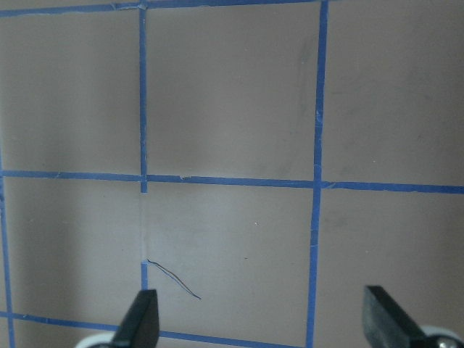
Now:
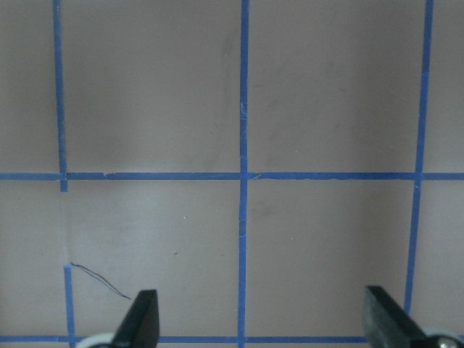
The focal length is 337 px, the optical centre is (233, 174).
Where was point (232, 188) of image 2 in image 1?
[305, 196]
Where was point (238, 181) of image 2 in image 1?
[312, 190]
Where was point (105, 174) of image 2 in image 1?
[182, 177]
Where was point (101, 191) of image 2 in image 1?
[177, 193]
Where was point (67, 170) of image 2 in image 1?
[147, 172]
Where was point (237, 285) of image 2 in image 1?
[306, 294]
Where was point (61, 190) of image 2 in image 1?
[142, 191]
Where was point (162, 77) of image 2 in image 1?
[238, 86]
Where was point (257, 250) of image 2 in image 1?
[329, 261]
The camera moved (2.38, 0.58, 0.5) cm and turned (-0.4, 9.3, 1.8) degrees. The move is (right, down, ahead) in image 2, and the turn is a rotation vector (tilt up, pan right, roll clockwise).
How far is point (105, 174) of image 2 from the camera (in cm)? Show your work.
In image 1: (182, 177)
Lens distortion: small
Without the rotation = (182, 177) rotated by (0.4, -9.3, -1.8) degrees = (124, 177)
Parallax in x = 124 − 105 = 19 px
Pixels from centre = 124 − 233 = -109 px
Depth = (focal length × move right − pixels from centre × move ahead) / parallax = (337 × 2.38 − (-109) × 0.5) / 19 = (802.06 − (-54.5)) / 19 = 856.56 / 19 = 45.1 cm
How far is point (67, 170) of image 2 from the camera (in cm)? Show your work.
In image 1: (147, 172)
Lens distortion: small
Without the rotation = (147, 172) rotated by (0.4, -9.3, -1.8) degrees = (86, 173)
Parallax in x = 86 − 67 = 19 px
Pixels from centre = 86 − 233 = -147 px
Depth = (focal length × move right − pixels from centre × move ahead) / parallax = (337 × 2.38 − (-147) × 0.5) / 19 = (802.06 − (-73.5)) / 19 = 875.56 / 19 = 46.1 cm
